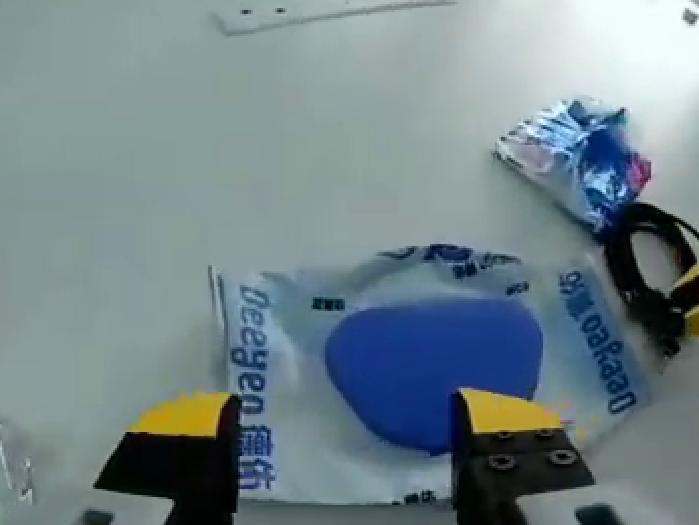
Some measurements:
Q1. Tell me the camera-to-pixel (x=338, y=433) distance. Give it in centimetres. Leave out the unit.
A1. 16.7

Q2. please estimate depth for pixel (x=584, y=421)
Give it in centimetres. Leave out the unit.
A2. 17.8

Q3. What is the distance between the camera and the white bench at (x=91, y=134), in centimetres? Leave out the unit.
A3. 24.3

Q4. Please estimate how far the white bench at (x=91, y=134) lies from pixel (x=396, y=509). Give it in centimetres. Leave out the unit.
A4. 28.6

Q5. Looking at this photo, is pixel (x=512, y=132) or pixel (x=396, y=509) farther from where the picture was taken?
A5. pixel (x=512, y=132)

